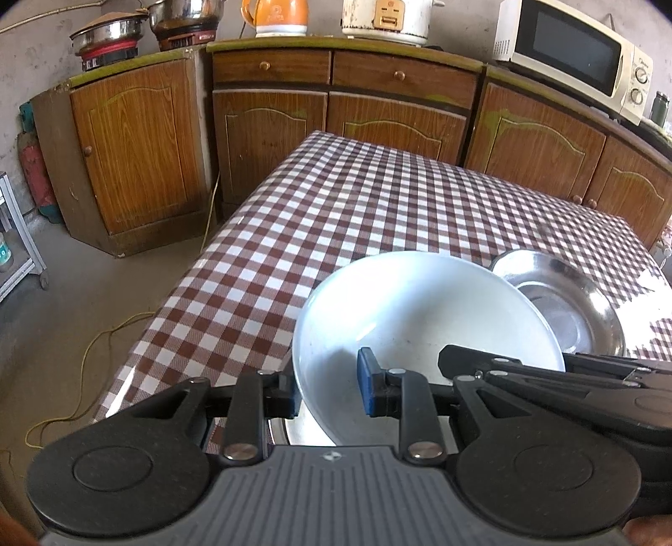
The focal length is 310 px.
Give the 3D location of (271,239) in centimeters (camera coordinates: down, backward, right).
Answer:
(-5.6, -36.6, -7.5)

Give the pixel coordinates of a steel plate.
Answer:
[558, 303]

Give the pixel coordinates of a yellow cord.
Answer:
(82, 365)

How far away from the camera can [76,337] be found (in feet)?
2.35

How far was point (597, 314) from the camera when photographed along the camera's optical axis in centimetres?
30.4

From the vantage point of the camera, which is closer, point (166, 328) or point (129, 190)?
point (166, 328)

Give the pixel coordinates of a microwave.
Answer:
[576,55]

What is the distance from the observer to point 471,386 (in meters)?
0.09

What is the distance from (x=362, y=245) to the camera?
382mm

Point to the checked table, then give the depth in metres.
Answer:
(378, 201), 0.459 metres

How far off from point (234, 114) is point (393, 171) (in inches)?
22.33

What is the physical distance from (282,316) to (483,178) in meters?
0.54

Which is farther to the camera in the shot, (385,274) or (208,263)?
(208,263)

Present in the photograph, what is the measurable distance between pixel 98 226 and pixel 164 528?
1190mm

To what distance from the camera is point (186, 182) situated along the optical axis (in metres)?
0.92

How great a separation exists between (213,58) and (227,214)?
0.56 metres

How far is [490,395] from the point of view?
0.271 ft

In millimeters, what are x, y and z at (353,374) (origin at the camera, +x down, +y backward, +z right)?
(46, -159, 10)

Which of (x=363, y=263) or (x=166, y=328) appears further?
(x=166, y=328)

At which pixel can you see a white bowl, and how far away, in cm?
(424,311), 17.6 cm

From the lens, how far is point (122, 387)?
21.3cm

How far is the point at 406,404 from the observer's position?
0.08 m

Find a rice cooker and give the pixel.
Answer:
(387, 18)
